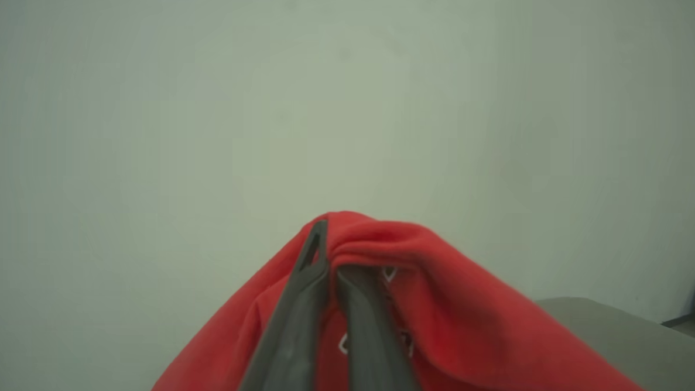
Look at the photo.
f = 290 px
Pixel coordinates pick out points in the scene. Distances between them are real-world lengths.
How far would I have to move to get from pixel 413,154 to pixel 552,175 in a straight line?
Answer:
About 411 mm
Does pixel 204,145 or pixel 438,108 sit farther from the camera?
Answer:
Pixel 438,108
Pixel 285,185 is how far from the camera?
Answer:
About 578 mm
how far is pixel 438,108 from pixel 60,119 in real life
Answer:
About 696 mm
